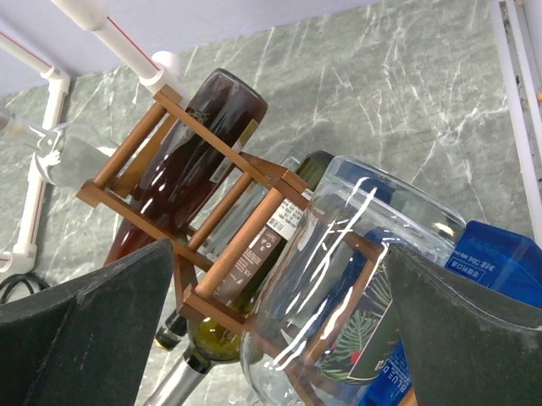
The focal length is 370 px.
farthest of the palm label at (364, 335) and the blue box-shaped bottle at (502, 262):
the blue box-shaped bottle
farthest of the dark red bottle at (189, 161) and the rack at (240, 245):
the dark red bottle
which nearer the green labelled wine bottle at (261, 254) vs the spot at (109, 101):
the green labelled wine bottle at (261, 254)
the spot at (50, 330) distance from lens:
3 inches
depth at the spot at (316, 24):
23 inches
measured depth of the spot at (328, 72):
22 inches
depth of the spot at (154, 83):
17 inches
